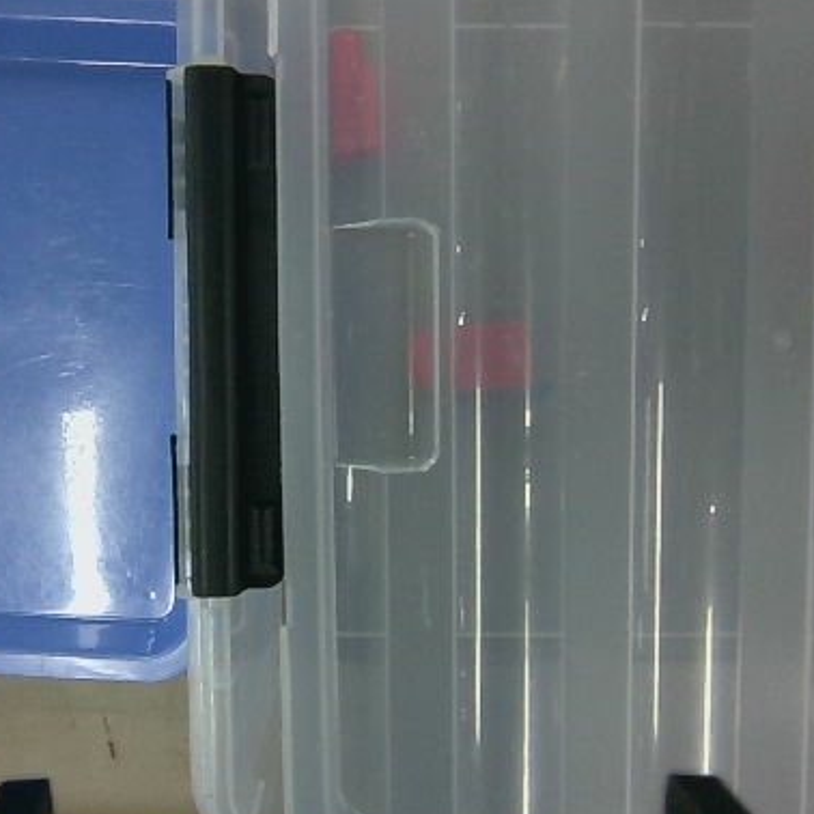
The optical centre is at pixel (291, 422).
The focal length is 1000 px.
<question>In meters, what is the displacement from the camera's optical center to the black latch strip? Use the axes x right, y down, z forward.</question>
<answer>(-0.020, -0.090, 0.329)</answer>
